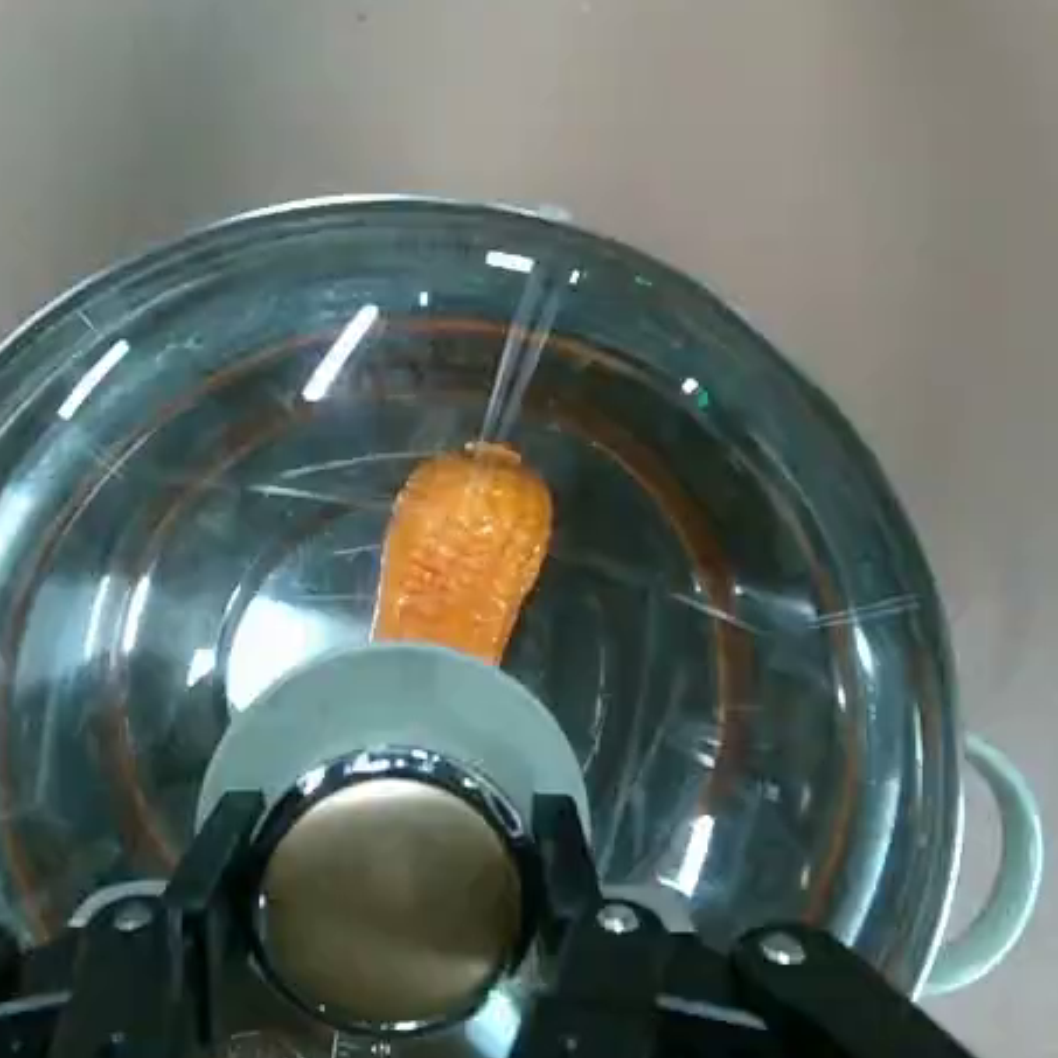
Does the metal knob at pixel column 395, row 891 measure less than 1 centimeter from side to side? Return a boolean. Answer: False
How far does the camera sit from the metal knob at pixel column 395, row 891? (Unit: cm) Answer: 12.5
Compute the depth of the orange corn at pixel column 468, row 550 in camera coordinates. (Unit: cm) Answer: 23.6
